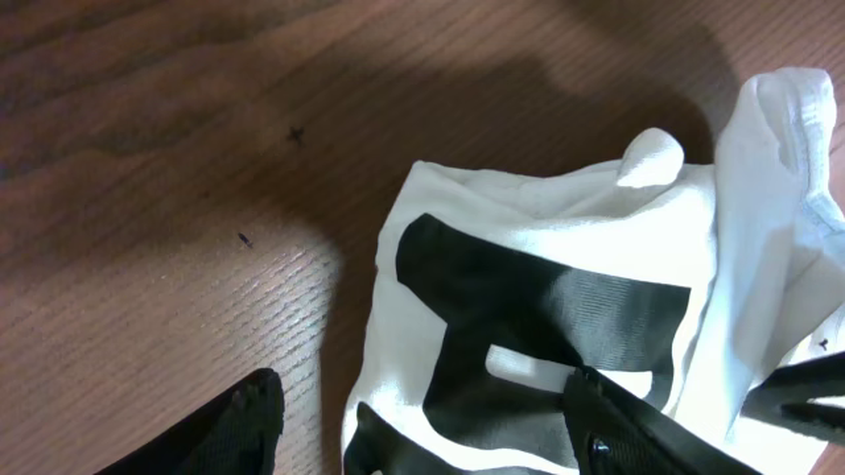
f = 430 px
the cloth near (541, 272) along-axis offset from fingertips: 1.8 cm
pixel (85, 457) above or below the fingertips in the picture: below
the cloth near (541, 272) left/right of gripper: right
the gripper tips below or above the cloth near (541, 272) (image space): below
